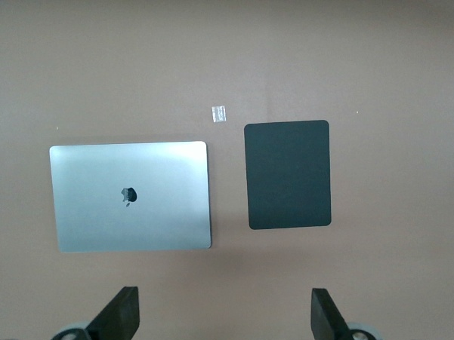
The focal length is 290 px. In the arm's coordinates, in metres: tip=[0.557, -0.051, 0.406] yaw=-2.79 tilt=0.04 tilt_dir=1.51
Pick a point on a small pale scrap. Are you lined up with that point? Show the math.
Small pale scrap: at (217, 111)
Spot straight below the gripper: (242, 190)
Error right in the image ~ -0.046 m
Error up in the image ~ 0.151 m
Image right, in the arm's axes = (cos(yaw), sin(yaw)) = (cos(-2.79), sin(-2.79)) = (-0.939, -0.344)
Image up, in the arm's axes = (-sin(yaw), cos(yaw)) = (0.344, -0.939)
Move = error right * image right + error up * image up = -0.046 * (-0.939, -0.344) + 0.151 * (0.344, -0.939) = (0.095, -0.126) m
Target = tip + move = (0.557, -0.051) + (0.095, -0.126) = (0.652, -0.177) m
Length of the move = sqrt(0.095**2 + (-0.126)**2) = 0.158 m
Lined up (within 0.02 m)? 0.158 >= 0.02, so no
